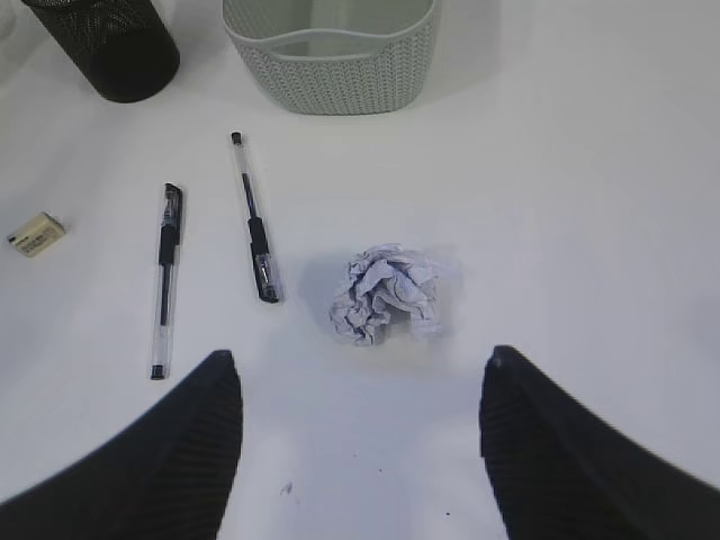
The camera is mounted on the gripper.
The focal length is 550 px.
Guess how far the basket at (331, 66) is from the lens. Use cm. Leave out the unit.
37.1

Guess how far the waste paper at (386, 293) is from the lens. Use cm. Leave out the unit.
33.2

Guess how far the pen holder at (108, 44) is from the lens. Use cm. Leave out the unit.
42.8

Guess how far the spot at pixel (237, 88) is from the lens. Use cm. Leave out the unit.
46.6

